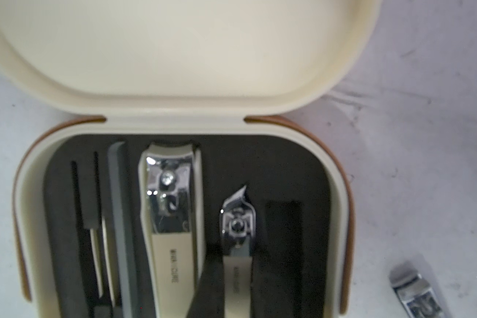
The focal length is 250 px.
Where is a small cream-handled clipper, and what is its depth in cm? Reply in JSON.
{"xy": [170, 165], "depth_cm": 7.8}
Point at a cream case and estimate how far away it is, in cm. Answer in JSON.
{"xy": [187, 22], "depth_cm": 6.4}
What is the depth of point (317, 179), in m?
0.080
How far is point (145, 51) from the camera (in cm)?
6.8
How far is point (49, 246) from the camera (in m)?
0.086
